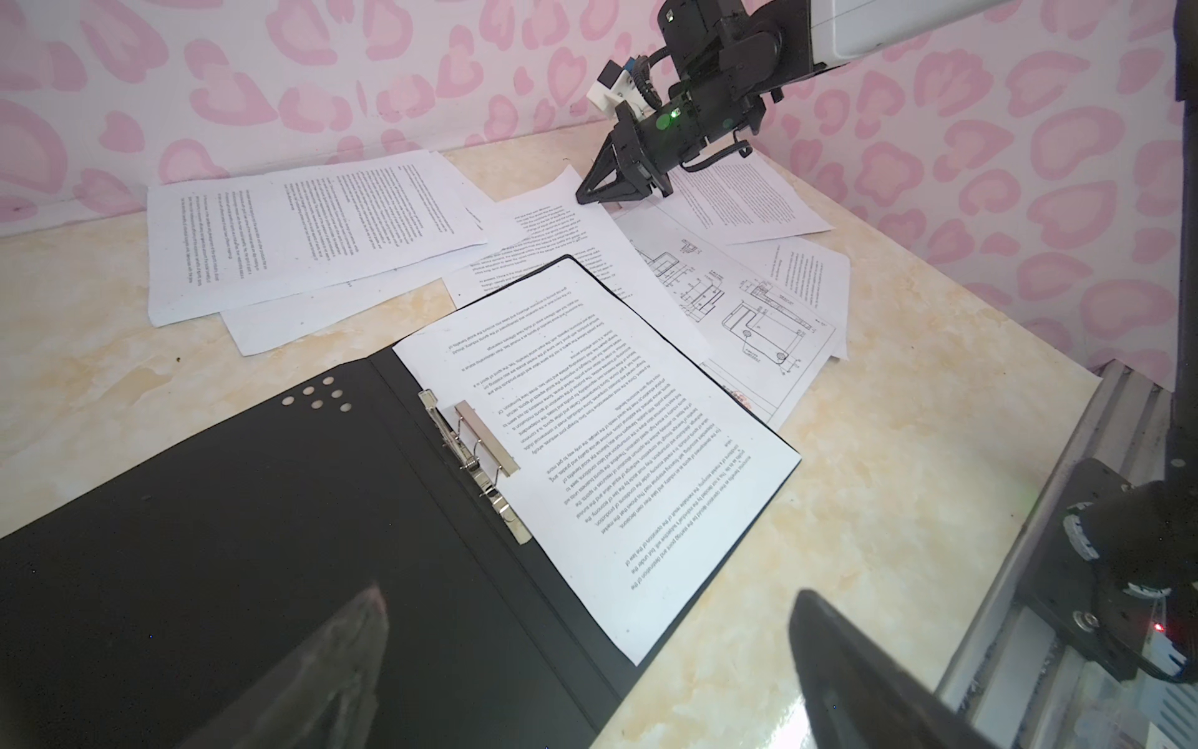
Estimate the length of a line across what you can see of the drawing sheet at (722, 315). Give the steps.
Physical size: about 23.4 cm
Edges: (637, 249), (810, 383)
Apparent size = sqrt((810 - 637)^2 + (383 - 249)^2) = 219 px
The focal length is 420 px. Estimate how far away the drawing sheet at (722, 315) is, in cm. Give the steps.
Distance = focal length * physical size / apparent size = 420 * 23.4 / 219 = 44.9 cm
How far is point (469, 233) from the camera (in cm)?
47.5
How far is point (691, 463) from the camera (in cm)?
34.1
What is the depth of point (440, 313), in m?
0.402
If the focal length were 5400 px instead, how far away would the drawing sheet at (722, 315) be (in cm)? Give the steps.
Distance = focal length * physical size / apparent size = 5400 * 23.4 / 219 = 577.0 cm
